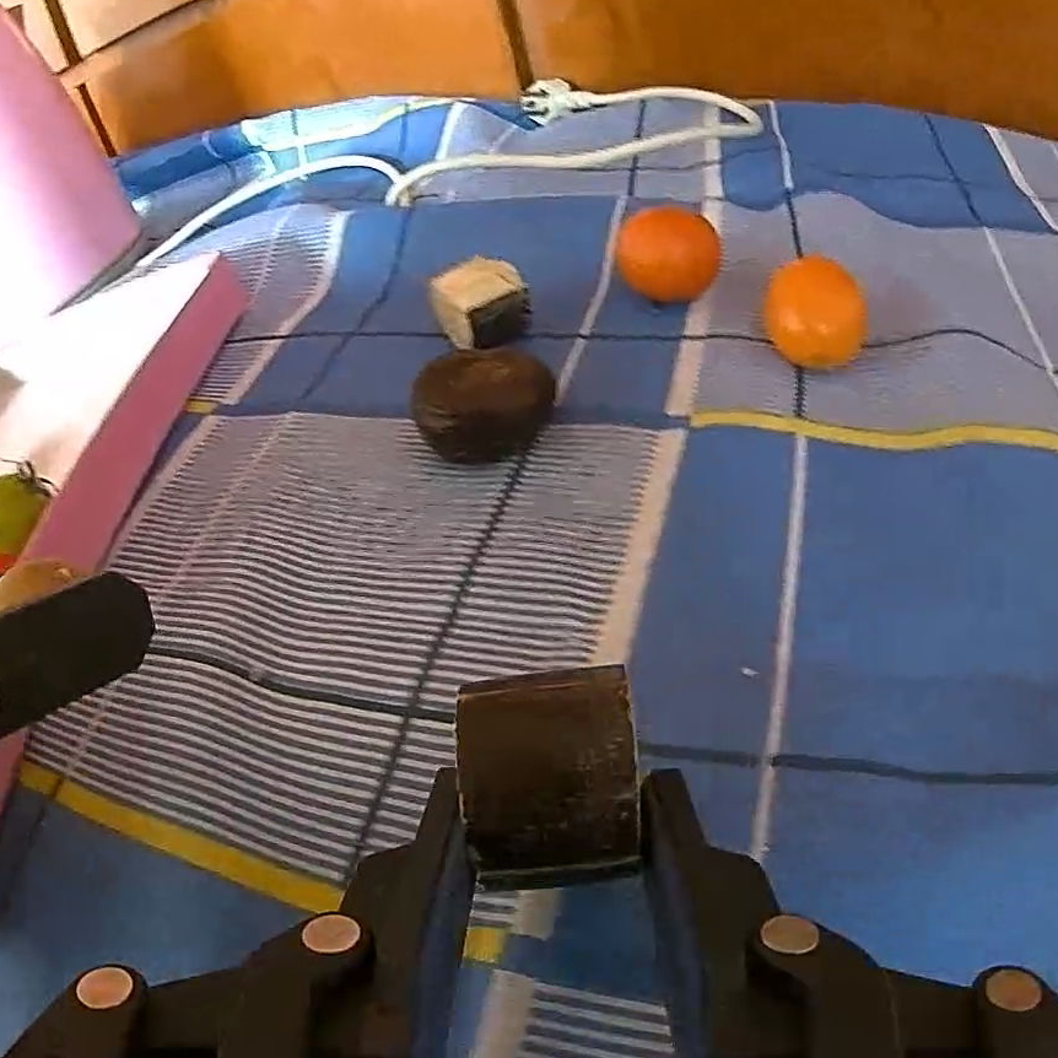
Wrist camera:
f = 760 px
If the green tomato @ 10,503 is pushed straight away from the dark round fruit @ 474,404, which way does the green tomato @ 10,503 slide in the image, right or left? left
Split the photo with one vertical cut so the dark round fruit @ 474,404 and the green tomato @ 10,503 land in different parts: is the green tomato @ 10,503 in the right or left part? left
